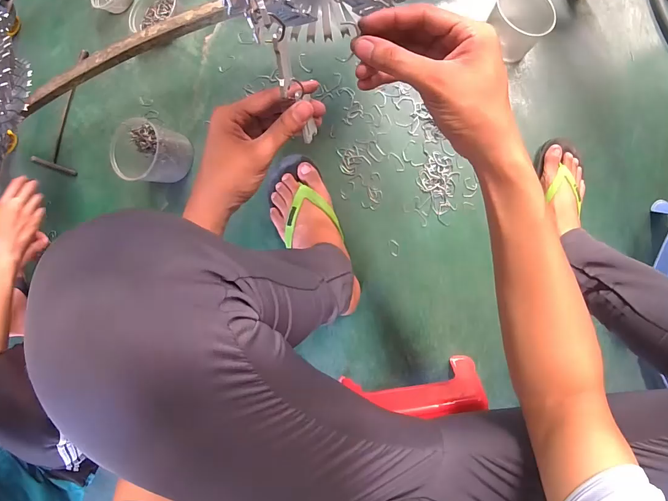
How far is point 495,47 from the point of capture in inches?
8.54

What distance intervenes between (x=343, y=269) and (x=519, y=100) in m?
0.442

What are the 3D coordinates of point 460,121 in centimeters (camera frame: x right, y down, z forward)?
(8.4, -8.6, 23.1)

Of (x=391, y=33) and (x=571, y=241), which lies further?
(x=571, y=241)

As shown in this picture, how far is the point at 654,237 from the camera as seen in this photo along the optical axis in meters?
0.572

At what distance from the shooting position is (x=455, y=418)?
40.1 centimetres

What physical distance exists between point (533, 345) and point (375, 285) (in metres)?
0.377

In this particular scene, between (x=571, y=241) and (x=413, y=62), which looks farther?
(x=571, y=241)

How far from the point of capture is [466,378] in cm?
56.9

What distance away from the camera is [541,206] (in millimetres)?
250

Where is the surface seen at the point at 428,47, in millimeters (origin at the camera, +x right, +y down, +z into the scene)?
(71, -153, 250)

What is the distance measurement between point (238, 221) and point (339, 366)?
0.316m

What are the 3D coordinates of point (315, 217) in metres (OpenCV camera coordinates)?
(-0.030, -0.052, 0.592)

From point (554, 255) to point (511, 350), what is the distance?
0.103m

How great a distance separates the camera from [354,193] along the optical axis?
632 mm

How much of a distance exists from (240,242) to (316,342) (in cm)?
22.3

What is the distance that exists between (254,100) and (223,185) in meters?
0.083

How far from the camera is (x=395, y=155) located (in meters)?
0.620

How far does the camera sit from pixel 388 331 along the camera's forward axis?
0.649 metres

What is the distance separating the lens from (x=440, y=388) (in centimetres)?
55.4
